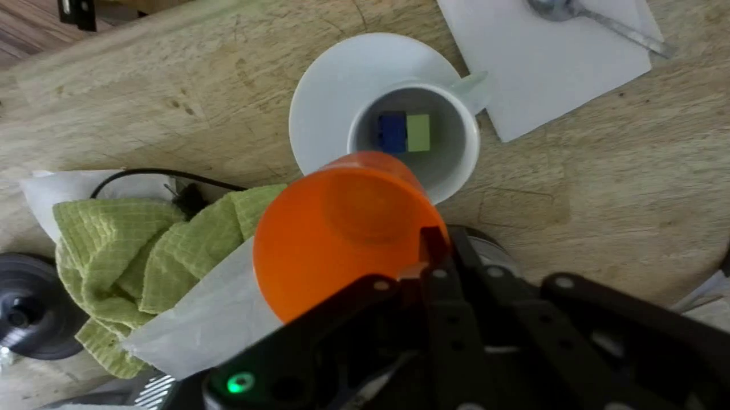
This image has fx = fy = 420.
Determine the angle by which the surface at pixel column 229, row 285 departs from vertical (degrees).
~61 deg
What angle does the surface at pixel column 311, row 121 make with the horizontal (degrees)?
~5 deg
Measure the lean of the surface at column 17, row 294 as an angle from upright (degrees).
~83 deg
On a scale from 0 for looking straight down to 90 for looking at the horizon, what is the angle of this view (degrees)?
~22 deg
